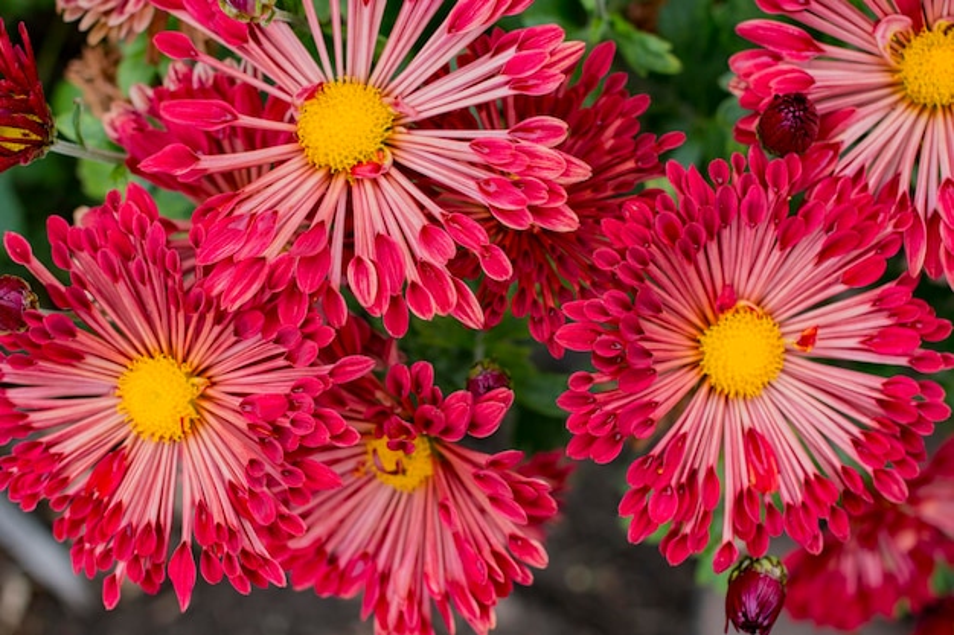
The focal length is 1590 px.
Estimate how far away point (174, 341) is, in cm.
25.7
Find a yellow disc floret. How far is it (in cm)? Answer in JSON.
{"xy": [343, 125], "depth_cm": 24.7}
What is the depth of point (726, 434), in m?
0.26
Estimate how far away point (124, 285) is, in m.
0.25
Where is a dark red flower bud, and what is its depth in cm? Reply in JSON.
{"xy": [788, 124], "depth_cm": 24.1}
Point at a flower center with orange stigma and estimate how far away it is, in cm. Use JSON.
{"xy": [742, 352], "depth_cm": 25.7}
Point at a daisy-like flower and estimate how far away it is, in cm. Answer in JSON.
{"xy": [752, 355], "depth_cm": 25.7}
